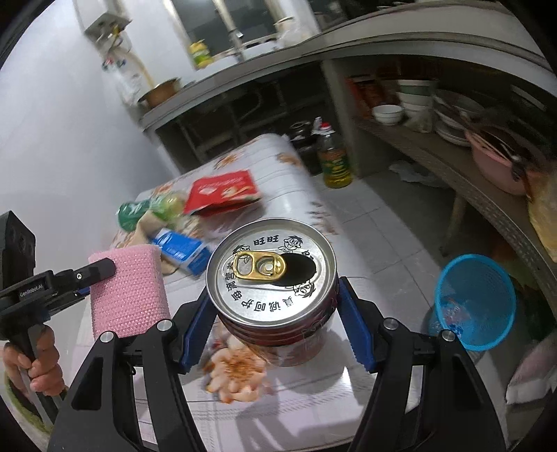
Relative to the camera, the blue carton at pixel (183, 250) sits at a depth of 30 cm.
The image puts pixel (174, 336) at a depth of 7 cm.
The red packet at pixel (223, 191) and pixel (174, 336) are 38 cm apart.
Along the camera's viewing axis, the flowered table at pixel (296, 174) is 43 cm out.
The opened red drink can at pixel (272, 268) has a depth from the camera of 9 cm.
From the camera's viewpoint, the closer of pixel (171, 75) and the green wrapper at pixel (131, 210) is the green wrapper at pixel (131, 210).
